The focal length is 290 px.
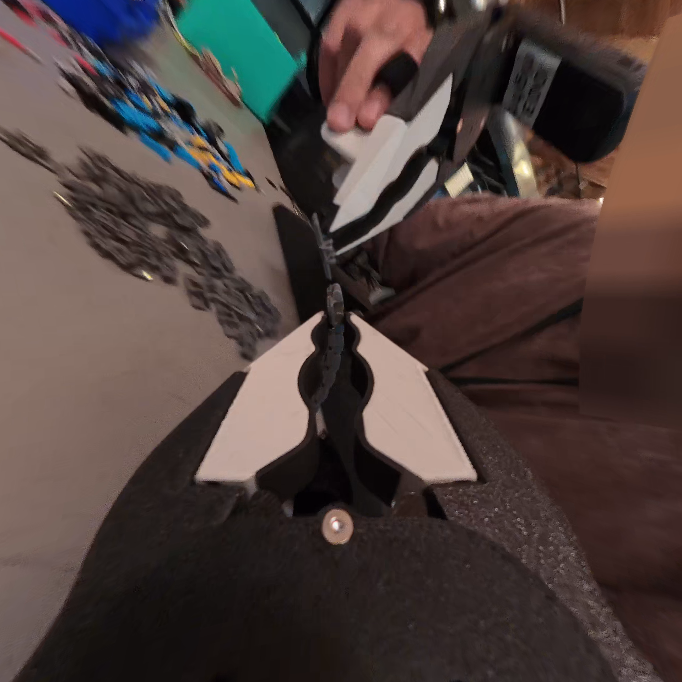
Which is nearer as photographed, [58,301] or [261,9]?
[58,301]

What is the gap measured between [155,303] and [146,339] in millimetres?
36

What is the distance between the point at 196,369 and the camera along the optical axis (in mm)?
196

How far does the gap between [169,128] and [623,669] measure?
22.48 inches

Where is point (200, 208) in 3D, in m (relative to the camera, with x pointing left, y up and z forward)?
(0.167, 0.159, 0.342)

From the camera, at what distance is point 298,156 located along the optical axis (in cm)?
145.1

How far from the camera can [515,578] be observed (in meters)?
0.04

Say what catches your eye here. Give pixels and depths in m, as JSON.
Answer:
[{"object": "brown garment", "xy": [498, 295], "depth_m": 0.335}, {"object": "green bin", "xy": [243, 63], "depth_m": 1.137}, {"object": "grey table", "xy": [74, 369], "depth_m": 0.140}]

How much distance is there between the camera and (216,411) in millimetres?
79

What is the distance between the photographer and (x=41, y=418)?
12.0 centimetres

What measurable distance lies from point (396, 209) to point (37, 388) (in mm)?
209

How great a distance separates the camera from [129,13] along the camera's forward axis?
0.49 m

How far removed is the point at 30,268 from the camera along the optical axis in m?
0.15

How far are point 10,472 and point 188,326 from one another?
12.5 centimetres

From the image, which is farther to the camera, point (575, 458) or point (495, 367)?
point (495, 367)

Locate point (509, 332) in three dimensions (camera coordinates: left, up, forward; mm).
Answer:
(-184, 10, 312)

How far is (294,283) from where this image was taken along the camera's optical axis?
404mm
